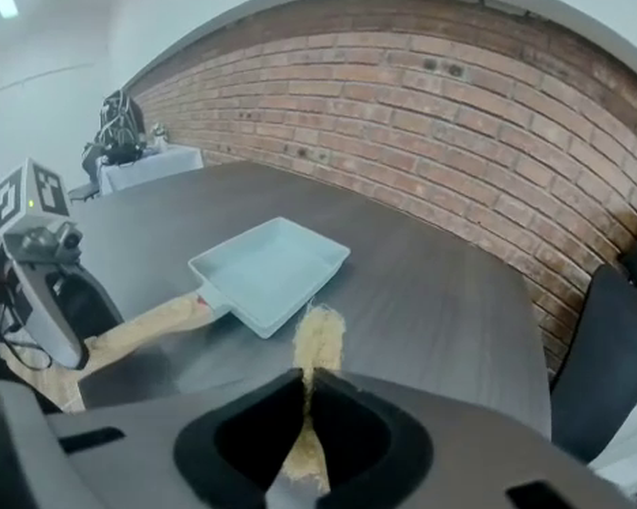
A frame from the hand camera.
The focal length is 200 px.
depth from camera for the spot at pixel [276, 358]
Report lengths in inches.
The camera is 8.2 inches from the spot at pixel [276, 358].
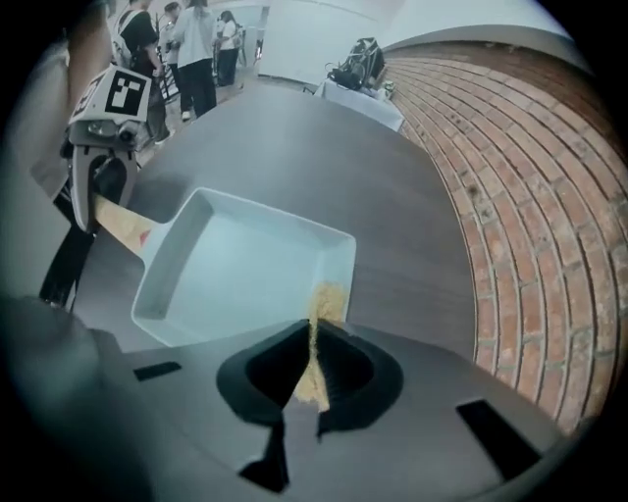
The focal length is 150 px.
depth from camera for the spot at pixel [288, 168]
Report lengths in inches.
The camera is 9.2 inches from the spot at pixel [288, 168].
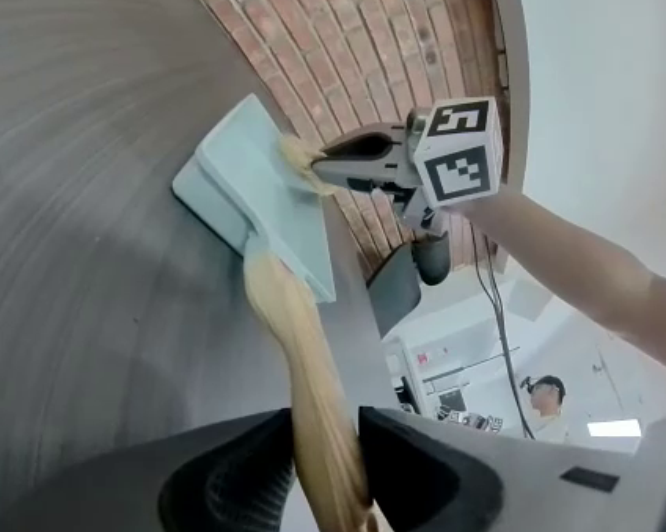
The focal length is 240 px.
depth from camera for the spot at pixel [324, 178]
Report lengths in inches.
The camera is 10.8 inches from the spot at pixel [324, 178].
